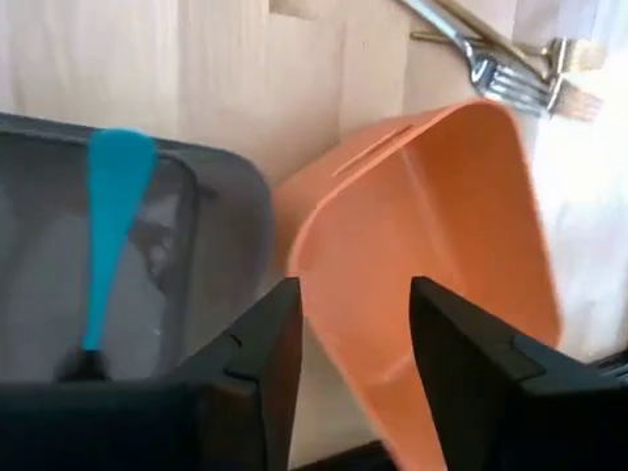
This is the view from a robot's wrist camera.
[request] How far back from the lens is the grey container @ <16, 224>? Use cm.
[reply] Somewhere near 19.7 centimetres.
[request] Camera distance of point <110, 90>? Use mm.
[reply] The depth is 202 millimetres.
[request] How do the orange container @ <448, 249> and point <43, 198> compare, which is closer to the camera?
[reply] Point <43, 198> is nearer the lens.
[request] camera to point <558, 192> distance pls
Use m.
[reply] It's 0.368 metres away.
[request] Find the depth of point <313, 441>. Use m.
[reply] Depth: 0.308 metres.
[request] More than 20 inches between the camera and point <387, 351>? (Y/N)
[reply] N
